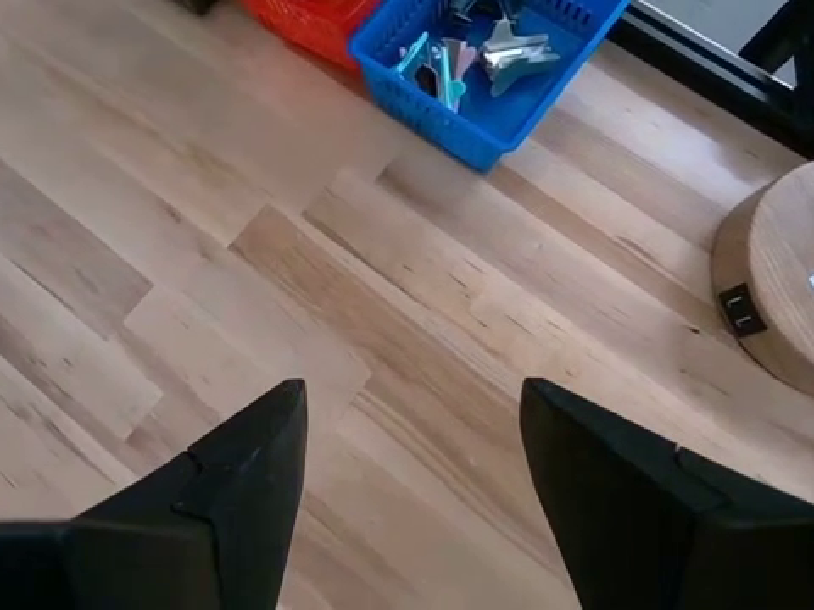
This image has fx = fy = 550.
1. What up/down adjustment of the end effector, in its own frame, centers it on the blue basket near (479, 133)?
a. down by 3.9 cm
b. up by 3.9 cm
b
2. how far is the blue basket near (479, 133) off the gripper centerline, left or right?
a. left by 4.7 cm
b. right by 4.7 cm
b
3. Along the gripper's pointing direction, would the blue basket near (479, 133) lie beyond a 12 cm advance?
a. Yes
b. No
a
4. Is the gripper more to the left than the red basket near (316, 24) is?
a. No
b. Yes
a
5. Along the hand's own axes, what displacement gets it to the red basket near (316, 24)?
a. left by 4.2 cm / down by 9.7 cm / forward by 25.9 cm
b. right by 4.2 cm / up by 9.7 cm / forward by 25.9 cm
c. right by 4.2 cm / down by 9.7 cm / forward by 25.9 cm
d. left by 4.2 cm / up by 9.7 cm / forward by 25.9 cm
d
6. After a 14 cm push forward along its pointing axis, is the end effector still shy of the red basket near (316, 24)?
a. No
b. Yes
b
